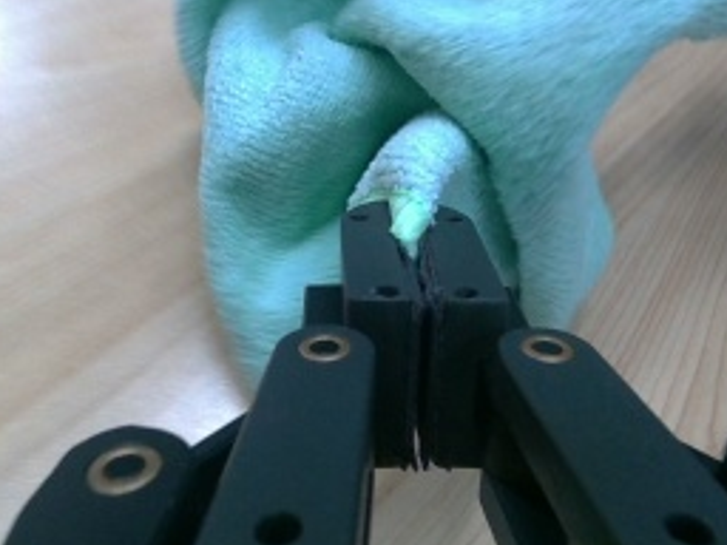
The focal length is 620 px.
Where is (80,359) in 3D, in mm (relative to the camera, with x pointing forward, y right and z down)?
(151, -69, 21)

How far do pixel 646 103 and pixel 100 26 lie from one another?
216 millimetres

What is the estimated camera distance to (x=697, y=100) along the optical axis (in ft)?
0.853

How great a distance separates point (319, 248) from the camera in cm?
14.2

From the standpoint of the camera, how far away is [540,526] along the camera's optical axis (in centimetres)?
7.3

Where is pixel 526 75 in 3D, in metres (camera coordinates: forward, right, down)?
(0.105, 0.028, -0.034)

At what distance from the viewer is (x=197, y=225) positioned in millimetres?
180

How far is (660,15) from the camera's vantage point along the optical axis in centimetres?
11.2

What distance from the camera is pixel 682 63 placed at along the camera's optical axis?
276 mm

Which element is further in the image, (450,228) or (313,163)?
(313,163)

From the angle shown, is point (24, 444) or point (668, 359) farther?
point (668, 359)

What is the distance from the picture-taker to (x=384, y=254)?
0.094m

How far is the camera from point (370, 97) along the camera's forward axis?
128 millimetres

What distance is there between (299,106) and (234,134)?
0.050 ft

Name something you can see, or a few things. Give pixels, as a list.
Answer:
- cloth [427,95]

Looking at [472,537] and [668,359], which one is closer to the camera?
[472,537]

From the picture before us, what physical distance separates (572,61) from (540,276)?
4.9 cm

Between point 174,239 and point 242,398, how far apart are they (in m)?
0.053
